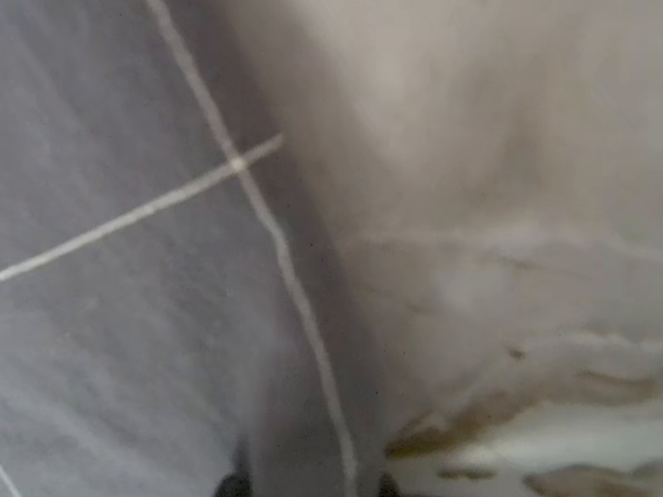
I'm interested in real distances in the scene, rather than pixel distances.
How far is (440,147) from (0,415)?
0.099 m

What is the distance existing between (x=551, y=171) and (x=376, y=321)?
33 millimetres

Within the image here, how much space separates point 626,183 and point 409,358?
3.9 centimetres

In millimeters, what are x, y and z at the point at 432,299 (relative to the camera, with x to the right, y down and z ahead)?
(14, 6, 83)

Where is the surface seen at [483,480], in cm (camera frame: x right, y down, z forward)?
(2.3, 3.3, 9.4)

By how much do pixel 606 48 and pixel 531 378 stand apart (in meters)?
0.043

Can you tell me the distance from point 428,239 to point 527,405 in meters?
0.027

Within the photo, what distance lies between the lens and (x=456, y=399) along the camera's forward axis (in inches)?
3.51

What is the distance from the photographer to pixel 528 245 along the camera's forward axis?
0.074 metres

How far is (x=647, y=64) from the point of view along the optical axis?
2.36 inches

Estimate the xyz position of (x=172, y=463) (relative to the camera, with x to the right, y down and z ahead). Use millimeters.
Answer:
(-30, 36, 110)

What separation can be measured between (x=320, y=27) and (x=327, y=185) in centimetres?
2.1

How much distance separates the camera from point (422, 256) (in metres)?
0.080

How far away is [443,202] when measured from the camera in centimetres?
7.6

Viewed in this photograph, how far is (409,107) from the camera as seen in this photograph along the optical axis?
0.233 feet

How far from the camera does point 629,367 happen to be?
3.02 inches

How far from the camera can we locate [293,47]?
0.072 metres

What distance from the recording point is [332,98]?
0.242 ft
